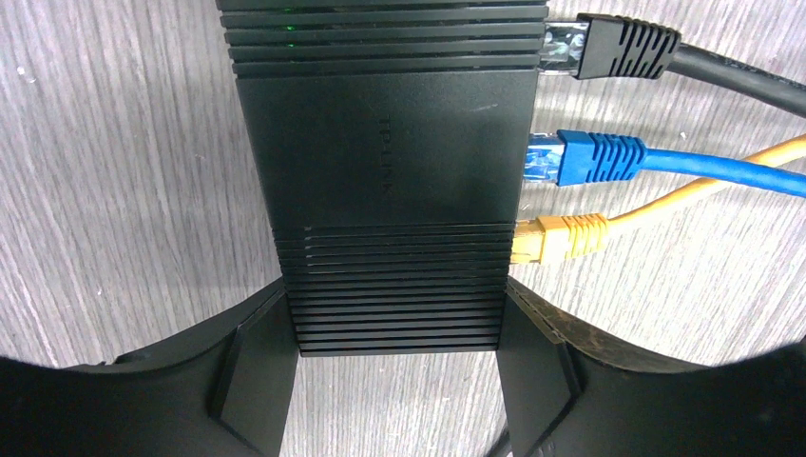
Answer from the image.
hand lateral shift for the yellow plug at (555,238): right: 51mm
